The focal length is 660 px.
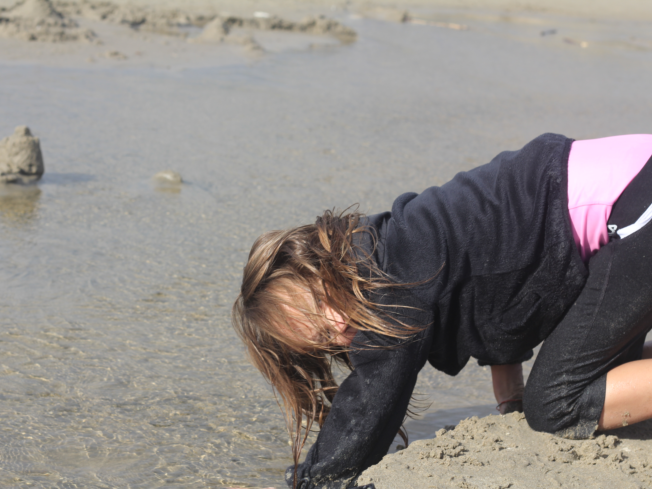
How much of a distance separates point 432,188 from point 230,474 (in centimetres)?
100

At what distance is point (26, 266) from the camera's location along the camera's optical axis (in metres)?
2.96

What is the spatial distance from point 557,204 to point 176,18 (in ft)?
33.4

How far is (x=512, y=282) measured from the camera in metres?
1.66

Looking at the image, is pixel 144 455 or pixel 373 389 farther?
pixel 144 455

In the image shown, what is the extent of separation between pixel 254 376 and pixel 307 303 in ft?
2.70

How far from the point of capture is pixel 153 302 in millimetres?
2776

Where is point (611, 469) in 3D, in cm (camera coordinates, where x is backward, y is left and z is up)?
(-173, -75, -59)

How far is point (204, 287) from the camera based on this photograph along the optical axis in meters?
2.93

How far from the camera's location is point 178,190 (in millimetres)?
3965

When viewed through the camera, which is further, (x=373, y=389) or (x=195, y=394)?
(x=195, y=394)

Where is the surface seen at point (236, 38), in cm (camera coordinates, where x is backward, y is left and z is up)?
(-959, 131, 300)

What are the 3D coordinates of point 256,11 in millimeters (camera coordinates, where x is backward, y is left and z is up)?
(-13112, 1380, 4640)

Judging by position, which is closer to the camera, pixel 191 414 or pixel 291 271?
pixel 291 271

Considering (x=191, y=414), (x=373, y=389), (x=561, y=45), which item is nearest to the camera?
(x=373, y=389)

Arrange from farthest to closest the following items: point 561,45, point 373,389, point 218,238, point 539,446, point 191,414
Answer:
point 561,45
point 218,238
point 191,414
point 539,446
point 373,389

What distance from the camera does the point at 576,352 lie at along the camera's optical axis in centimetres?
169

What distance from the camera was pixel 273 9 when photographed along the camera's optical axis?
45.2 ft

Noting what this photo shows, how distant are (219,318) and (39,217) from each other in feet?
4.69

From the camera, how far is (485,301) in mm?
1673

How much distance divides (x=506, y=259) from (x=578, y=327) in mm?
267

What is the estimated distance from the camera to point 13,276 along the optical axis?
2.86 metres

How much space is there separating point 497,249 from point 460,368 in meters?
0.38
